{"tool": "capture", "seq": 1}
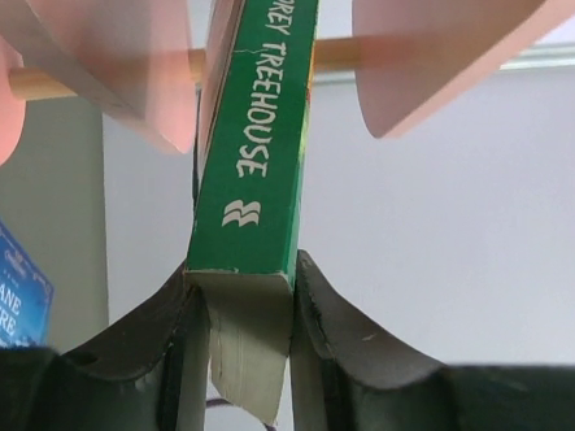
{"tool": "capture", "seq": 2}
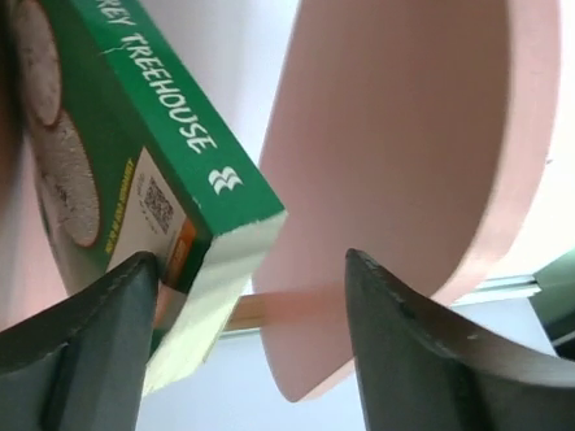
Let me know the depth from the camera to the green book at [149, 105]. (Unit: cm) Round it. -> 14 cm
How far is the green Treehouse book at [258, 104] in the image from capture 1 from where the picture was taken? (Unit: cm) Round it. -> 13 cm
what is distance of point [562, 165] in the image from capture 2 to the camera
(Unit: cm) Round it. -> 62 cm
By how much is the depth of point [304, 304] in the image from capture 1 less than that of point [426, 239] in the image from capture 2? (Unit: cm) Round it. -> 7 cm
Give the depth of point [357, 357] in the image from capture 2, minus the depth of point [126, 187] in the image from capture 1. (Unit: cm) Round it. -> -67 cm
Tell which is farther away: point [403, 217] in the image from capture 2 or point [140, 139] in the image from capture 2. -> point [403, 217] in the image from capture 2
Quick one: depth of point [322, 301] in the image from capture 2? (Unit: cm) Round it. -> 29 cm
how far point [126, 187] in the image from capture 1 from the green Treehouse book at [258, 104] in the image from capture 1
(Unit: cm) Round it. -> 72 cm
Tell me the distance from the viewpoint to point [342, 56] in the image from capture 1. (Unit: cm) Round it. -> 44 cm
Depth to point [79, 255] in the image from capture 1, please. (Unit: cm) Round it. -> 66 cm
